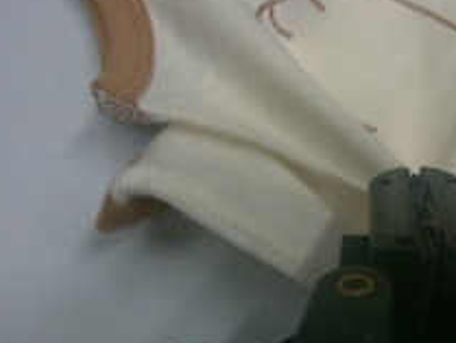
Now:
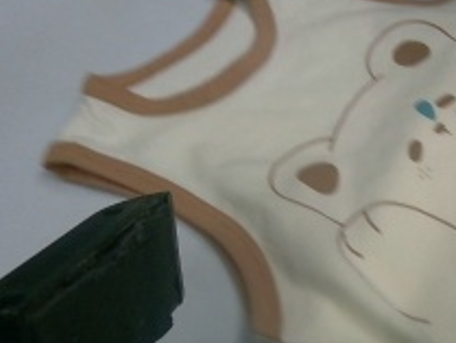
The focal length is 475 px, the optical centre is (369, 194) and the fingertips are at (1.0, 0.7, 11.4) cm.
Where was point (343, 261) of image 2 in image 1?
[262, 31]
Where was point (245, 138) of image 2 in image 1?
out of view
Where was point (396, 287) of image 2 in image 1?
[334, 81]
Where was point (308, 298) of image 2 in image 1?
[198, 67]
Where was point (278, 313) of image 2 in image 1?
[146, 75]
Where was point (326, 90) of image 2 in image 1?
out of view
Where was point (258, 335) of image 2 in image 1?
[103, 92]
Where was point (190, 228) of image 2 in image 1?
out of view
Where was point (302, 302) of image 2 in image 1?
[187, 69]
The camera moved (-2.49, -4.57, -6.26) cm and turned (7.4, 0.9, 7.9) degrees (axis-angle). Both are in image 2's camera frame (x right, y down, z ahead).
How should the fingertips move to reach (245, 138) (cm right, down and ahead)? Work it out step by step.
Match in image 1: out of view, so can't triangulate
Depth by eye ≈ 24.5 cm
Right of the camera = (x - centre x) · depth / focal length = (245 - 369) · 24.5 / 475 = -6.4 cm
Down from the camera = (y - centre y) · depth / focal length = (138 - 194) · 24.5 / 475 = -2.9 cm
Offset = (right, down, depth) - fingertips = (-6.4, -2.9, 24.5) - (1.0, 0.7, 11.4) = (-7.4, -3.6, 13.1) cm
Would the fingertips close on that exact spot? no
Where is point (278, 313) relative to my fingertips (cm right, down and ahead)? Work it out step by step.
Match in image 1: (146, 75)
Lens distortion: small
Without the rotation = (146, 75) rotated by (-7.4, -0.9, -7.9) degrees = (131, 169)
Parallax in x = 131 - 278 = -147 px
Pixels from centre = 131 - 369 = -238 px
Depth = (focal length · move right - pixels from centre · move ahead) / parallax = (475 · (-2.49) - (-238) · (-6.26)) / (-147) = (-1182.75 - 1489.88) / (-147) = -2672.63 / (-147) = 18.2 cm
Right of the camera = (x - centre x) · depth / focal length = (278 - 369) · 18.2 / 475 = -3.5 cm
Down from the camera = (y - centre y) · depth / focal length = (313 - 194) · 18.2 / 475 = 4.6 cm
Offset = (right, down, depth) - fingertips = (-3.5, 4.6, 18.2) - (1.0, 0.7, 11.4) = (-4.5, 3.9, 6.8) cm
Would the fingertips close on that exact spot? no
